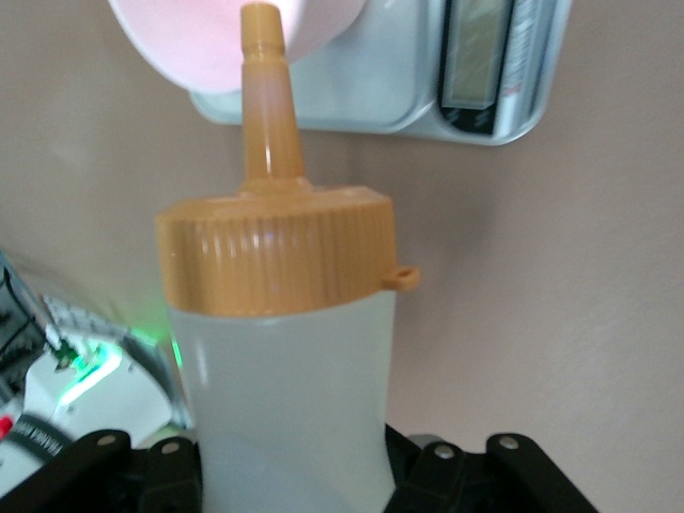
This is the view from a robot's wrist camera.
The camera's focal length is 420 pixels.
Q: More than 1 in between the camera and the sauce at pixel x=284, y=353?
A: yes
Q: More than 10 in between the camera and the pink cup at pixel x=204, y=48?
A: no
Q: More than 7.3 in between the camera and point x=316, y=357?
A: no
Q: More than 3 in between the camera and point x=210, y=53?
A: yes
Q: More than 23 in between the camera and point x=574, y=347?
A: no
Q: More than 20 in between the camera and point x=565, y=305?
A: no
